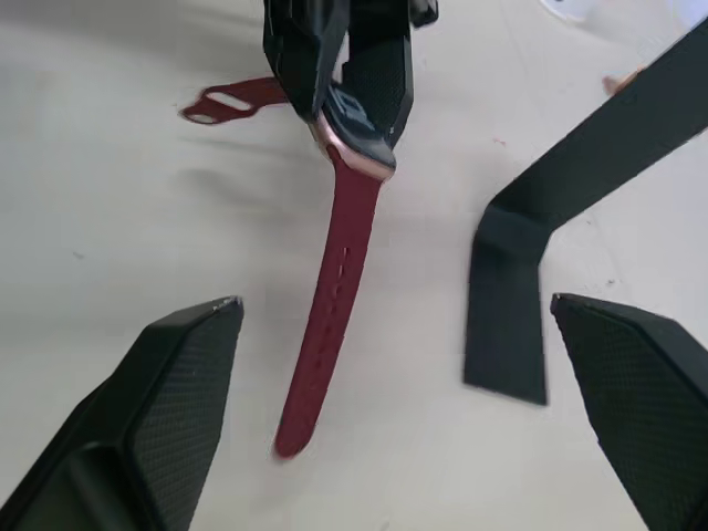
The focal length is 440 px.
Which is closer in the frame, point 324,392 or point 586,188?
point 324,392

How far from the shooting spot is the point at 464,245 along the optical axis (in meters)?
0.27

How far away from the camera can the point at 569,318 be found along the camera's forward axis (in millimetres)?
96

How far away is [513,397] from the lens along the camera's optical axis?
0.23 meters

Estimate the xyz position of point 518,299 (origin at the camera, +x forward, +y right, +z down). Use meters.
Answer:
(0.264, 0.101, 0.022)

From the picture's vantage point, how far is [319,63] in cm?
12.5

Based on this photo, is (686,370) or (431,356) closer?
(686,370)

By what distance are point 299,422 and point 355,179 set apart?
3.22 inches

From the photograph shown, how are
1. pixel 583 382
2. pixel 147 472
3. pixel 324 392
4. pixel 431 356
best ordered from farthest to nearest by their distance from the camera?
1. pixel 431 356
2. pixel 324 392
3. pixel 583 382
4. pixel 147 472

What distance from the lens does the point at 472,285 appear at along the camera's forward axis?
0.839 ft

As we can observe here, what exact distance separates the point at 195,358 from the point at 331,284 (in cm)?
7.2

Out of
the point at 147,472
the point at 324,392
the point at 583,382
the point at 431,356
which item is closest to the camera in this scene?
the point at 147,472

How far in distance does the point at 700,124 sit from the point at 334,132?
194 millimetres

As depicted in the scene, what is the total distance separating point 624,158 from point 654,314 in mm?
195

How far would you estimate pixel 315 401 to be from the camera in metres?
0.15

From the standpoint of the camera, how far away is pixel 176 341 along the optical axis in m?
0.07

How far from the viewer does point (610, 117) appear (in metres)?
0.21

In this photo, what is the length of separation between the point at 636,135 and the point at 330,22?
0.18m

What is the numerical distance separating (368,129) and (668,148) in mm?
178

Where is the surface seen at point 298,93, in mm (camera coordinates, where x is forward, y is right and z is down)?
(128, -16, -50)

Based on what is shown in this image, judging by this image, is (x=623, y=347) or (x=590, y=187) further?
(x=590, y=187)

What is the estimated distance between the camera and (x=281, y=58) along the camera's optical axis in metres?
0.13

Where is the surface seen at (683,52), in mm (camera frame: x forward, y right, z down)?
(181, 139, -89)
